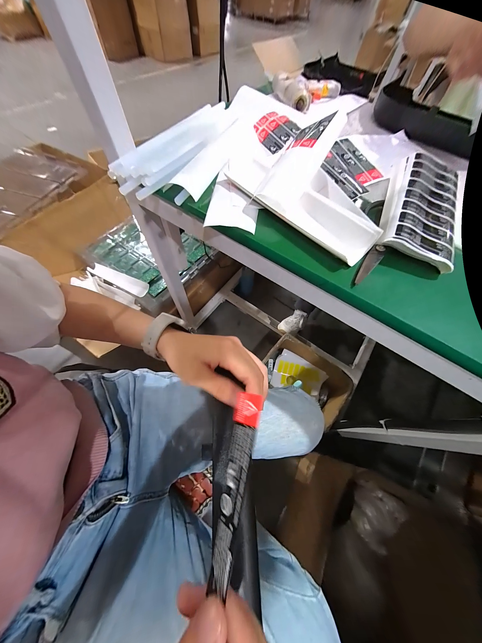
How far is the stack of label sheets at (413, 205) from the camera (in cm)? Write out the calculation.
Edge pixels: (424, 152), (416, 258)
Real size ≈ 15.9 cm
Size in the image = √((424 - 416)² + (258 - 152)²) = 106 px
Focal length ≈ 200 px
Distance = focal length × real size / size in the image = 200 × 15.9 / 106 = 30.0 cm
